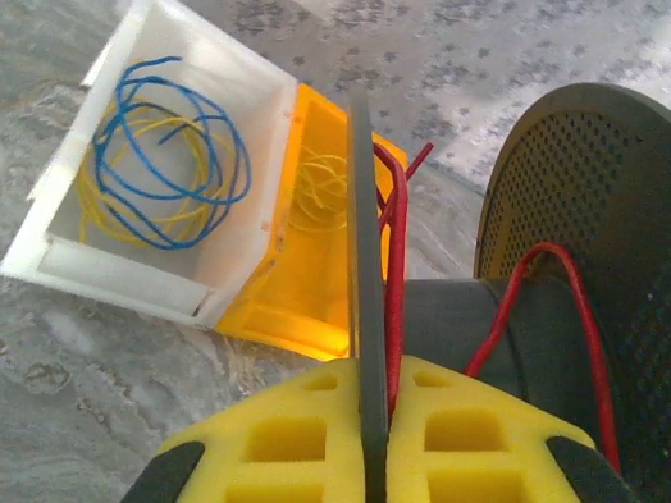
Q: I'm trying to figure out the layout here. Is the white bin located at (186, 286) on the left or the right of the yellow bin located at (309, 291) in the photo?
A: Left
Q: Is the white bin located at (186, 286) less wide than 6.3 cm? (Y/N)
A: N
